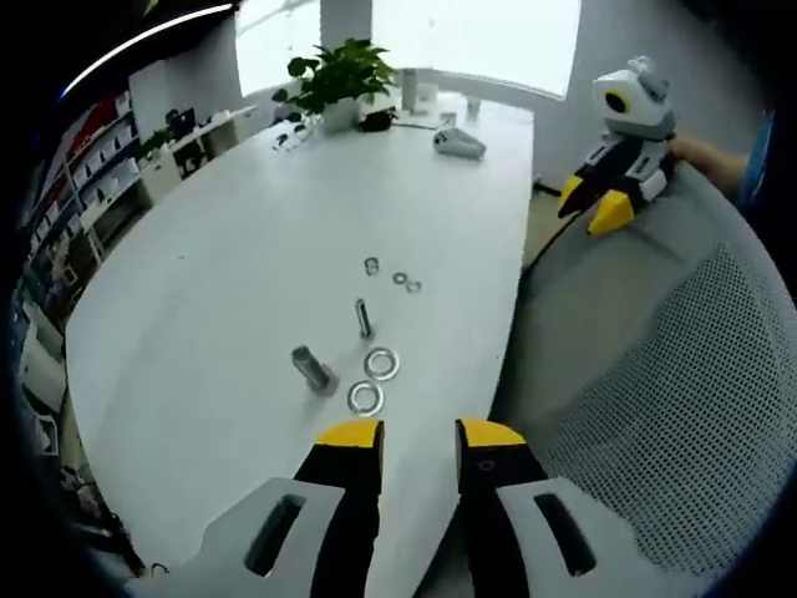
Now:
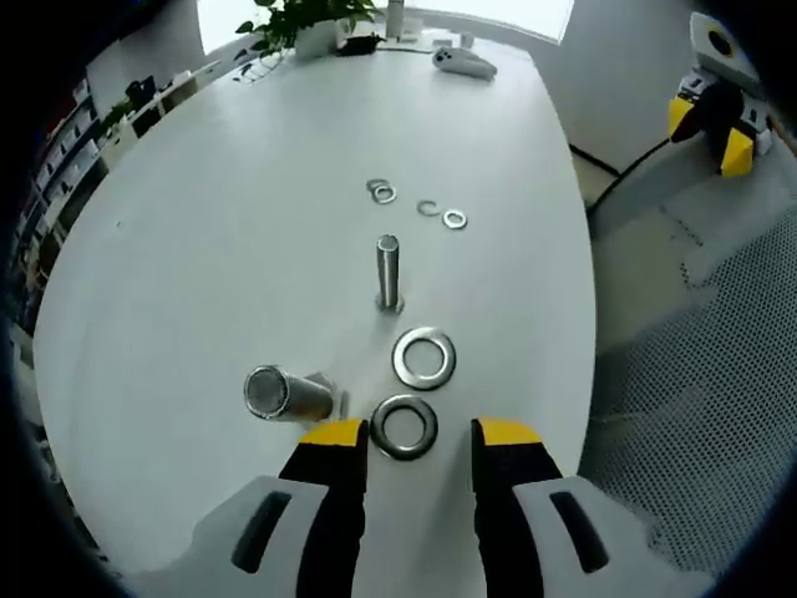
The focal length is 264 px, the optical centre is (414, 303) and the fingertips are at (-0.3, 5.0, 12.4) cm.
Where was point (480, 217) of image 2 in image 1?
[433, 284]
